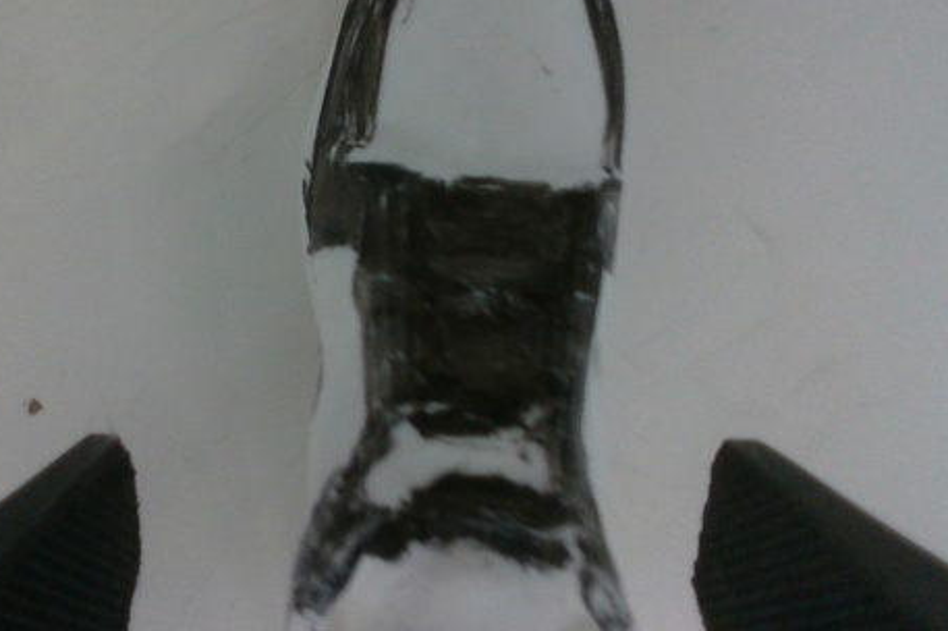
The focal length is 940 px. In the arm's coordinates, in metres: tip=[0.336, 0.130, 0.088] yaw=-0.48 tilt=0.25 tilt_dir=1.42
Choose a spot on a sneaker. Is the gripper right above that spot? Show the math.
Sneaker: pixel (461, 299)
Going straight down, the gripper lands at: (423, 455)
Gap right in the picture ≈ 0.005 m
Gap up in the picture ≈ 0.021 m
Picture right, in the arm's axes = (cos(yaw), sin(yaw)) = (cos(-0.48), sin(-0.48)) = (0.887, -0.462)
Picture up, in the arm's axes = (-sin(yaw), cos(yaw)) = (0.462, 0.887)
Move = gap right × picture right + gap up × picture up = 0.005 × (0.887, -0.462) + 0.021 × (0.462, 0.887) = (0.014, 0.016) m
Goal = tip + move = (0.336, 0.130) + (0.014, 0.016) = (0.350, 0.146) m
Length of the move = √(0.014² + 0.016²) = 0.021 m
Lined up (within 0.02 m)? 0.021 ≥ 0.02, so no
